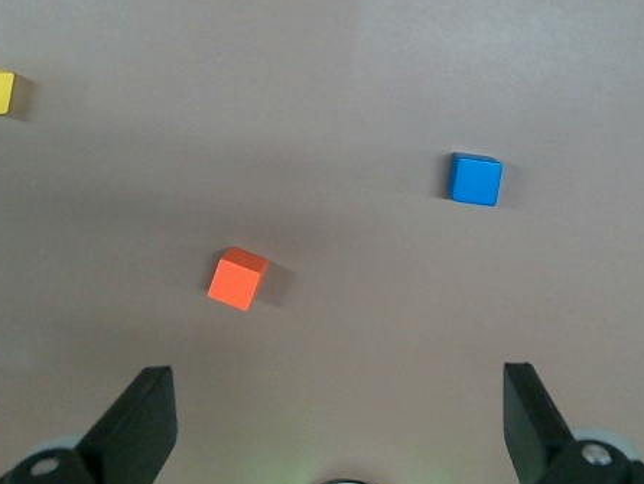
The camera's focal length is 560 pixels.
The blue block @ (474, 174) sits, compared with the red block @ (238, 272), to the right in the photo.
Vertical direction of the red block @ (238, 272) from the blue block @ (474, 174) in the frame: down
